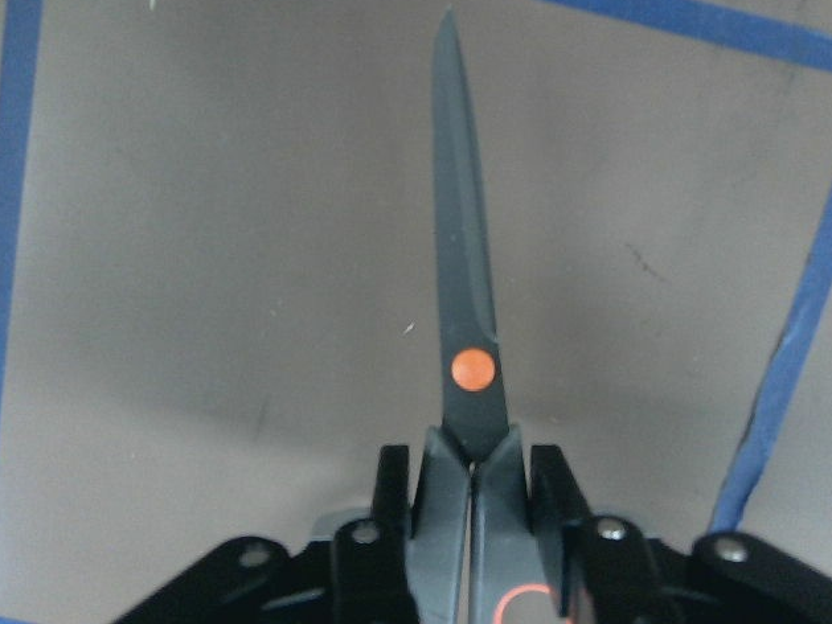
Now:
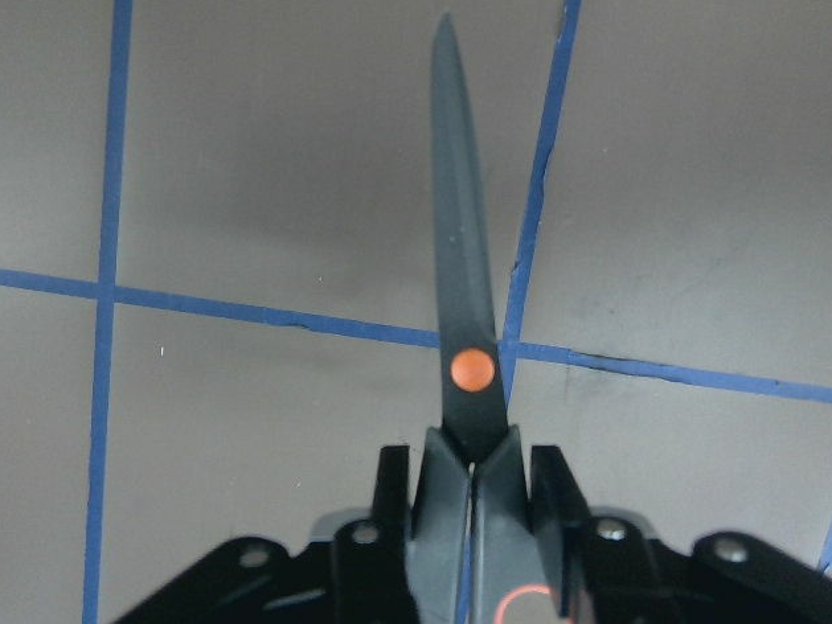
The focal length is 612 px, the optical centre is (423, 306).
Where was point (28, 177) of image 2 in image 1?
out of view
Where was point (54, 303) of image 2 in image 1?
out of view
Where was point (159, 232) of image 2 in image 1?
out of view
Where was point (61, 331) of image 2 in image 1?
out of view
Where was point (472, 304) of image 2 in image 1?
moved
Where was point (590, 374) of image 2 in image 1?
out of view
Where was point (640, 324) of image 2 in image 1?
out of view
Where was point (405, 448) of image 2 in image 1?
on the gripper
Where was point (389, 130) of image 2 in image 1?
out of view
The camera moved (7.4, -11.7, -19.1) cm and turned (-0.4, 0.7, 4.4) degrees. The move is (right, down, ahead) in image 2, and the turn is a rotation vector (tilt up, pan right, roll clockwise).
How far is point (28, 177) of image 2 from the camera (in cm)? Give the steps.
Same point in image 1: out of view, so can't triangulate
Depth ~ 34.3 cm
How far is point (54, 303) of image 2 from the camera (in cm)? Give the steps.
Same point in image 1: out of view, so can't triangulate
Depth ~ 35.5 cm
